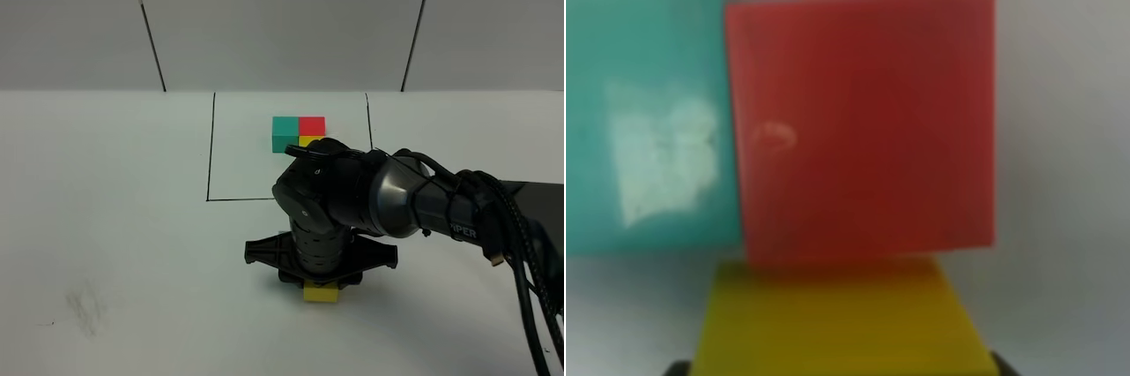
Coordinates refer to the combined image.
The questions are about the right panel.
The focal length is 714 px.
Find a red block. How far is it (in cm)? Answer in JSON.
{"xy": [861, 121], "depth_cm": 10.6}
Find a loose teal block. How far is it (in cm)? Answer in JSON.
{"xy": [601, 114], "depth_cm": 10.9}
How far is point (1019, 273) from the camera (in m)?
0.149
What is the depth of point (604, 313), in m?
0.153
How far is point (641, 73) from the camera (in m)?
0.108
